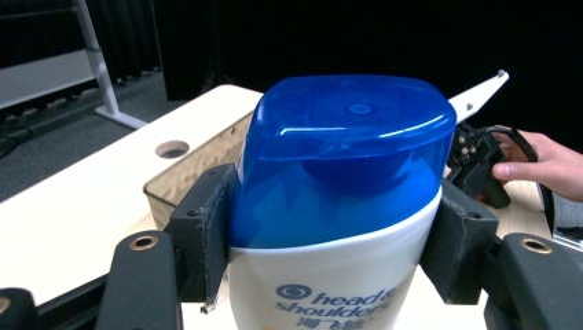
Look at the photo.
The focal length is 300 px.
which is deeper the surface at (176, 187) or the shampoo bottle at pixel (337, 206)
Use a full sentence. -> In terms of distance to the camera, between the surface at (176, 187) and the shampoo bottle at pixel (337, 206) the larger belongs to the surface at (176, 187).
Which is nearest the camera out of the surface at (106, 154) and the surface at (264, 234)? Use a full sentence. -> Measured from the camera, the closer of the surface at (106, 154) and the surface at (264, 234) is the surface at (264, 234).
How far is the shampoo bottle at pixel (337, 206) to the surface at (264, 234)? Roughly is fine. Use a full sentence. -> From the shampoo bottle at pixel (337, 206) to the surface at (264, 234) it is 2 centimeters.
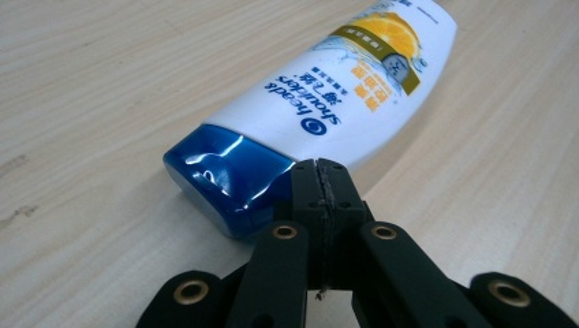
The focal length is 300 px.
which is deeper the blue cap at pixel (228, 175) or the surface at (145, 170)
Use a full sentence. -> In terms of distance to the camera, between the blue cap at pixel (228, 175) and the surface at (145, 170) the larger belongs to the surface at (145, 170).
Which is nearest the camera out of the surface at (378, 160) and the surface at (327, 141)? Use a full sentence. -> Measured from the camera, the closer of the surface at (378, 160) and the surface at (327, 141) is the surface at (327, 141).
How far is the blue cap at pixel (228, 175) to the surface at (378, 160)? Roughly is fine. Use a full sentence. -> From the blue cap at pixel (228, 175) to the surface at (378, 160) it is 8 centimeters.
